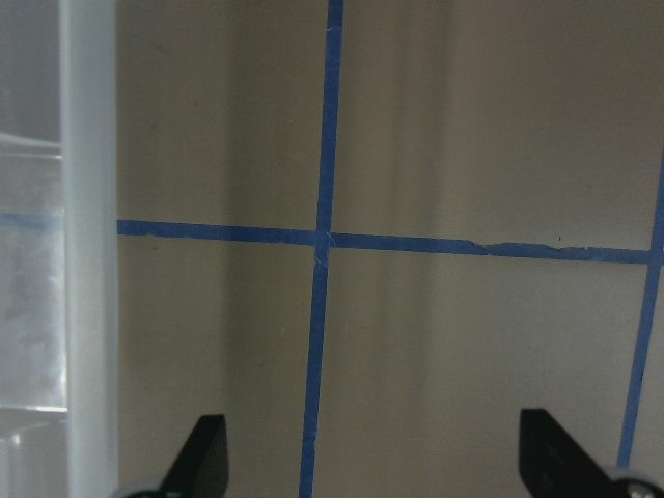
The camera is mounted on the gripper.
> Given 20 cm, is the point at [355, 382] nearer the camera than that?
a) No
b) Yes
a
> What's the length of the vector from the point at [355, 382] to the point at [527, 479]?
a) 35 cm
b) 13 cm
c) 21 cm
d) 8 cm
c
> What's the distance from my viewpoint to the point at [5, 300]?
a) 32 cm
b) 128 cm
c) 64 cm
a
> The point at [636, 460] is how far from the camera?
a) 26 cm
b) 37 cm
b
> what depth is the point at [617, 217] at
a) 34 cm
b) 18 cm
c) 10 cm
a
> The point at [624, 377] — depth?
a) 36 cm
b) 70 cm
a
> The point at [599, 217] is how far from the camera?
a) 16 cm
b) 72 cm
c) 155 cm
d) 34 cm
d
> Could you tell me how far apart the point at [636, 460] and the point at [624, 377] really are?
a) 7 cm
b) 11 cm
a
